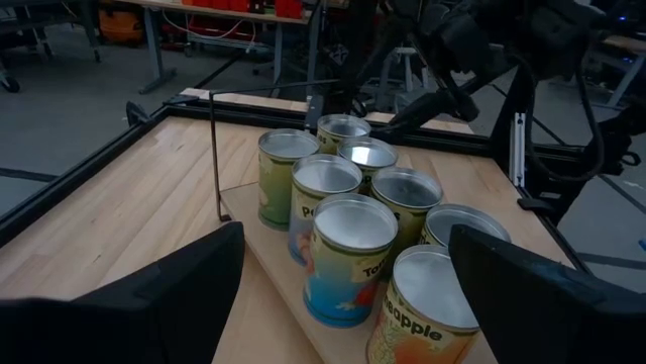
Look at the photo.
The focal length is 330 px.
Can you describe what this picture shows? A robot gripper's dark fingers reach toward a group of cans with colourful labels on a wooden table, with another robot arm and a workshop-like room behind.
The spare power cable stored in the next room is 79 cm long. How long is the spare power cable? The spare power cable is 79 cm long.
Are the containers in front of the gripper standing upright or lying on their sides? Standing upright
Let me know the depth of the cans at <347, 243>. Roughly 24.1cm
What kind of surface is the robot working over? It is working over a light wooden tabletop with a dark frame around its edge.
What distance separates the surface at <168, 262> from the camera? Roughly 7.4cm
